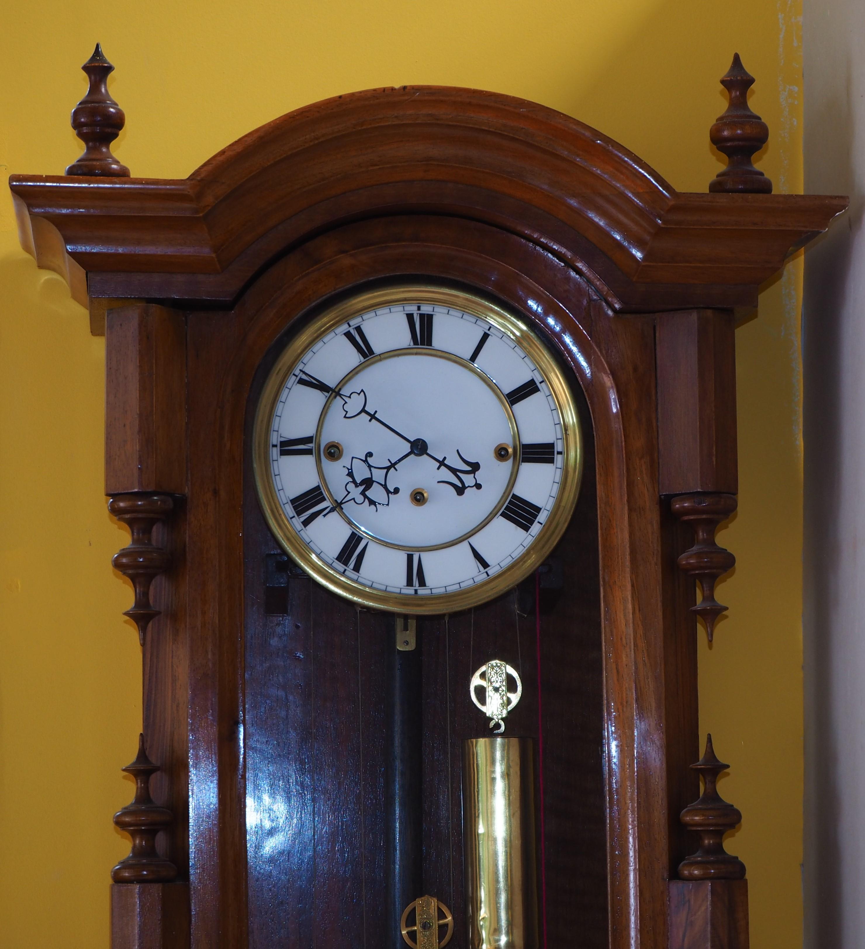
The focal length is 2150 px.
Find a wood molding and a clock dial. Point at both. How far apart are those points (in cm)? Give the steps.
Wood molding: at (420, 178), depth ≈ 122.4 cm
Clock dial: at (417, 450), depth ≈ 123.9 cm
Gap in the image plane ≈ 15.5 cm
Depth gap = 123.9 − 122.4 = 1.5 cm
Distance = √(gap in the image plane² + depth gap²) = √(15.5² + 1.5²) = 15.6 cm
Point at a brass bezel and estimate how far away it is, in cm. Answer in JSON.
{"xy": [412, 600], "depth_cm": 122.8}
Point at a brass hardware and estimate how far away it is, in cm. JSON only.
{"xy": [496, 691], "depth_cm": 123.7}
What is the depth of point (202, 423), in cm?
122.3
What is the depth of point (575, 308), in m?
1.245
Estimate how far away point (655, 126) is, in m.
1.424
